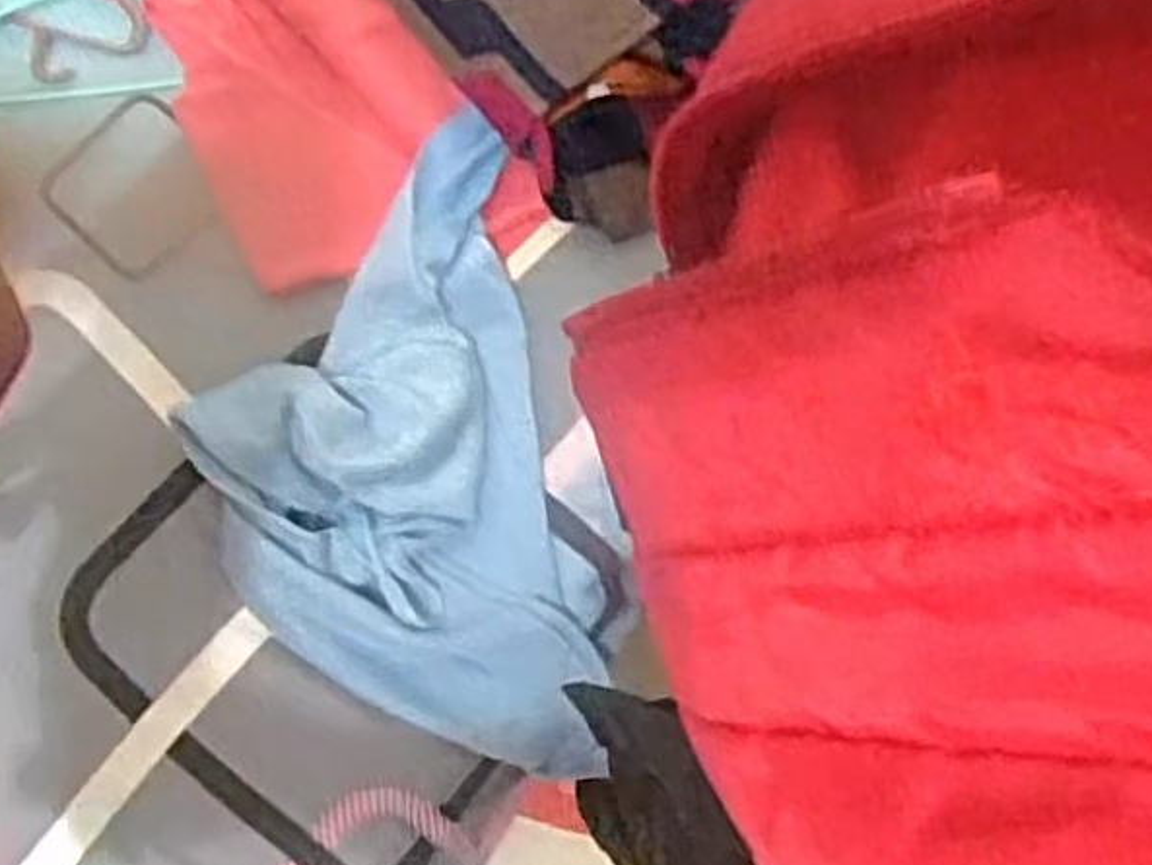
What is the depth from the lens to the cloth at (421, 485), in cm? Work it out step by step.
Edge pixels: (441, 128), (593, 778)
True size across the line of sight ≈ 41.1 cm
Size in pixels = √((593 - 441)² + (778 - 128)²) = 668 px
Focal length ≈ 1280 px
Depth = focal length × true size / size in pixels = 1280 × 41.1 / 668 = 78.8 cm
